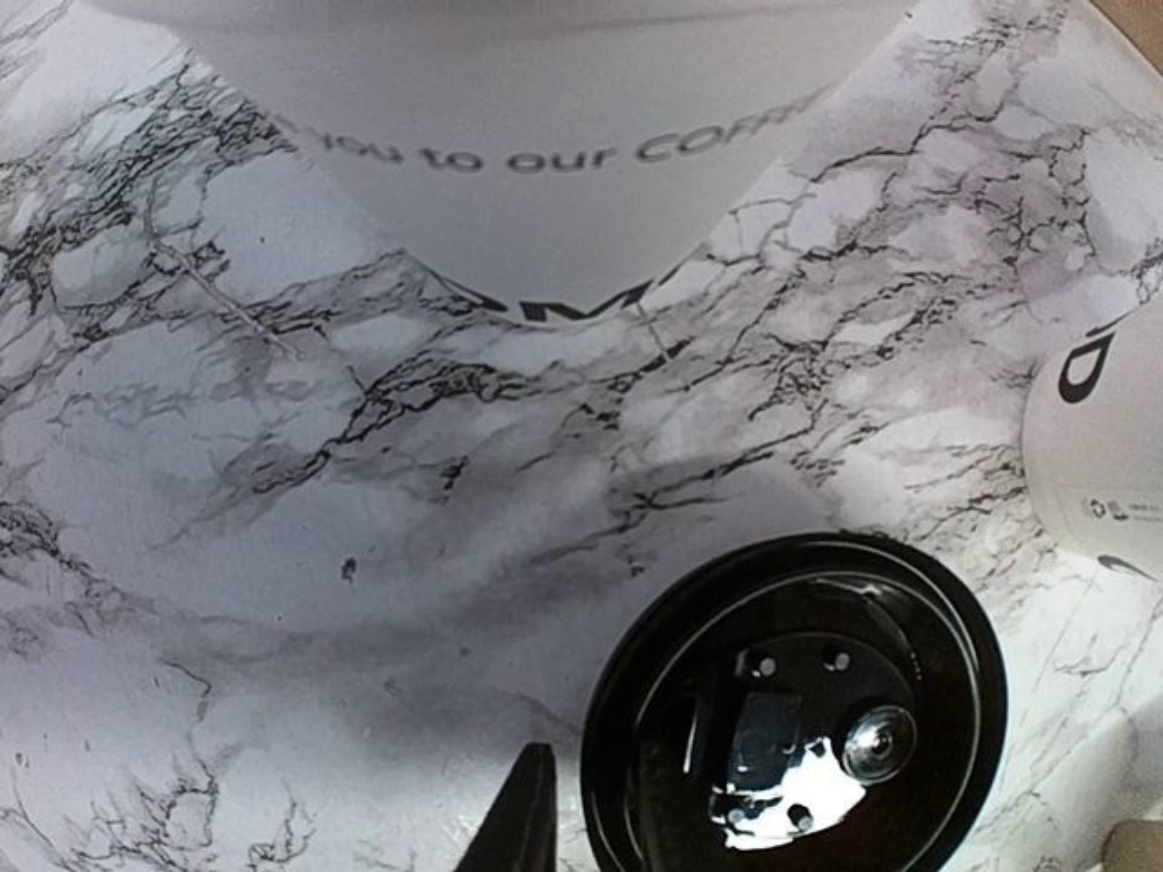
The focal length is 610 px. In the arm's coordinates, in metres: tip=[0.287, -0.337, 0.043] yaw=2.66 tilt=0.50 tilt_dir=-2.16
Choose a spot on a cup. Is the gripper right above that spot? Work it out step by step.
Cup: pixel (1093, 440)
Where the gripper would land: (594, 740)
Error right in the image ~ 0.110 m
Error up in the image ~ 0.054 m
Image right, in the arm's axes = (cos(yaw), sin(yaw)) = (cos(2.66), sin(2.66)) = (-0.886, 0.463)
Image up, in the arm's axes = (-sin(yaw), cos(yaw)) = (-0.463, -0.886)
Move = error right * image right + error up * image up = 0.110 * (-0.886, 0.463) + 0.054 * (-0.463, -0.886) = (-0.122, 0.003) m
Target = tip + move = (0.287, -0.337) + (-0.122, 0.003) = (0.165, -0.334) m
Distance to move = sqrt((-0.122)**2 + 0.003**2) = 0.122 m
Lined up (within 0.02 m)? 0.122 >= 0.02, so no
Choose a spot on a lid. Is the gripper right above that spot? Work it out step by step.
Lid: pixel (796, 716)
Where the gripper would land: (594, 740)
Error right in the image ~ 0.038 m
Error up in the image ~ 0.004 m
Image right, in the arm's axes = (cos(yaw), sin(yaw)) = (cos(2.66), sin(2.66)) = (-0.886, 0.463)
Image up, in the arm's axes = (-sin(yaw), cos(yaw)) = (-0.463, -0.886)
Move = error right * image right + error up * image up = 0.038 * (-0.886, 0.463) + 0.004 * (-0.463, -0.886) = (-0.036, 0.014) m
Target = tip + move = (0.287, -0.337) + (-0.036, 0.014) = (0.251, -0.323) m
Distance to move = sqrt((-0.036)**2 + 0.014**2) = 0.039 m
Lined up (within 0.02 m)? 0.039 >= 0.02, so no
